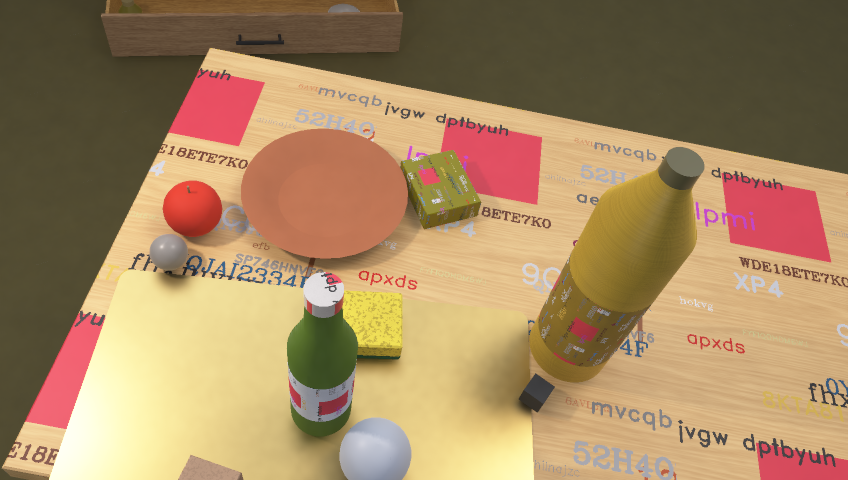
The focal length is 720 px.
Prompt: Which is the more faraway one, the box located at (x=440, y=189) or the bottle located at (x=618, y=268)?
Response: The box.

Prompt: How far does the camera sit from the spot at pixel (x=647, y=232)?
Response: About 575 mm.

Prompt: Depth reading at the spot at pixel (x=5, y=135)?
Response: About 1743 mm.

